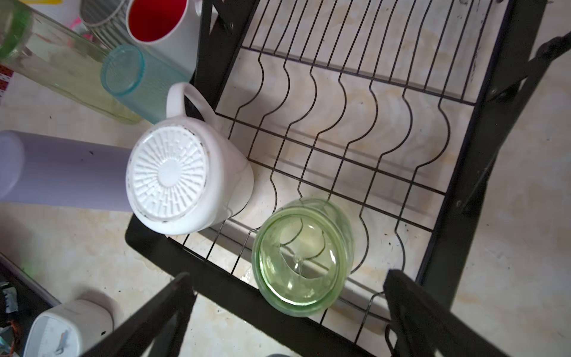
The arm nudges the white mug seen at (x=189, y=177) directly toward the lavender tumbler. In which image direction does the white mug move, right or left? Left.
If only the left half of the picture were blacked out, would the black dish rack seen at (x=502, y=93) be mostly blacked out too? No.
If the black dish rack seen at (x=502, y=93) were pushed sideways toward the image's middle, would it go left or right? Left.
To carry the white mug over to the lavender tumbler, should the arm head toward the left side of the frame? Yes.
